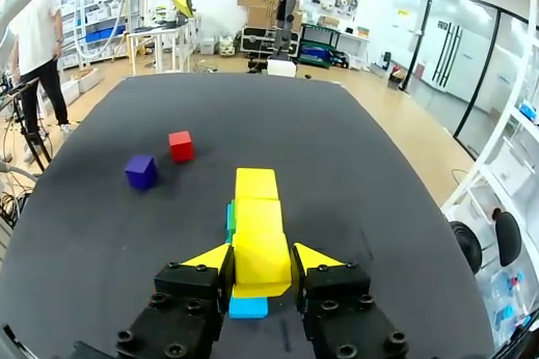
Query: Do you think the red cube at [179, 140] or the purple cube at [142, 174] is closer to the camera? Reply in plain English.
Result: Looking at the red cube at [179, 140] and the purple cube at [142, 174], the camera sits closer to the purple cube.
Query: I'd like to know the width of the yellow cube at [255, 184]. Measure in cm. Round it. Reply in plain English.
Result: The real-world width of the yellow cube at [255, 184] is close to 3 cm.
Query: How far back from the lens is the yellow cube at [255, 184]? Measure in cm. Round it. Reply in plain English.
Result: The range from the camera to the yellow cube at [255, 184] is 16 cm.
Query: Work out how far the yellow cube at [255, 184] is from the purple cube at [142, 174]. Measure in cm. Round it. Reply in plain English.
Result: The estimated distance from the purple cube at [142, 174] to the yellow cube at [255, 184] is 16 cm.
